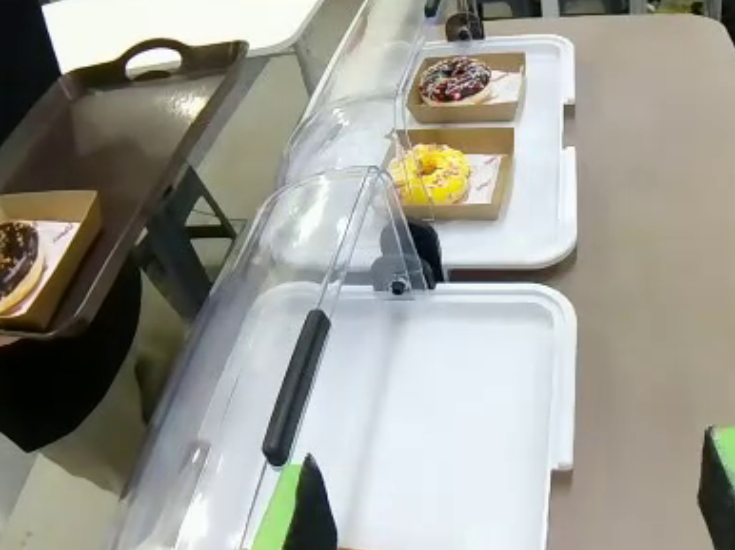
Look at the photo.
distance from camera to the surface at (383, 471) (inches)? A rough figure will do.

21 in

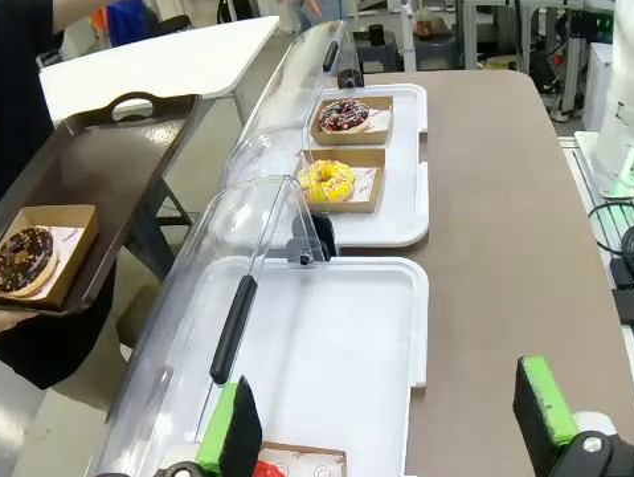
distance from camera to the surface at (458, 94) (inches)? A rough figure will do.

36 in

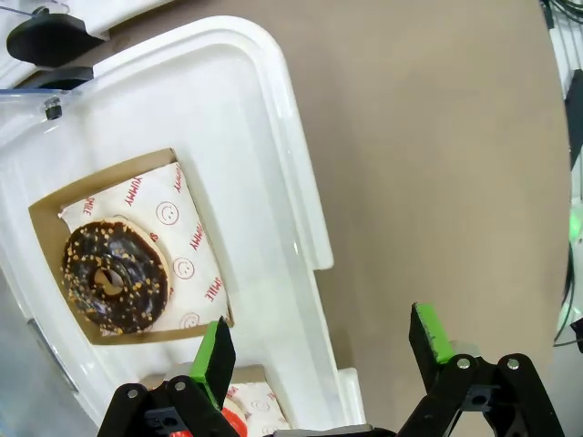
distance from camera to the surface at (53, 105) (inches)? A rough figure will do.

7 in

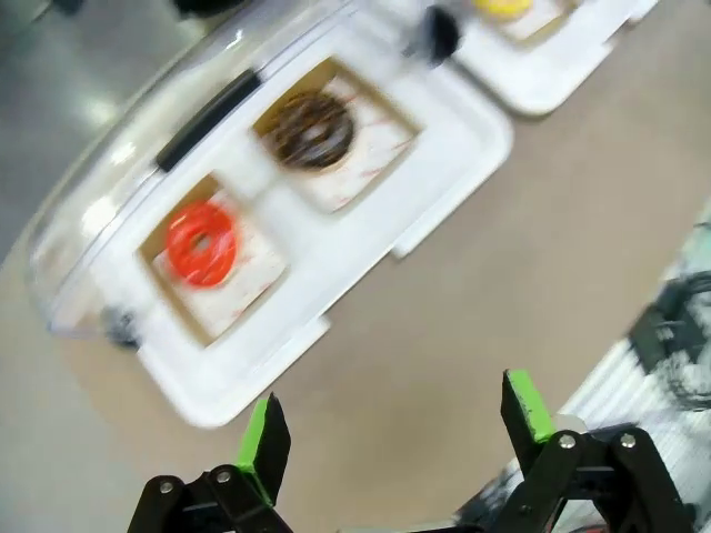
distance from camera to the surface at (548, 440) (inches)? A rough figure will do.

4 in

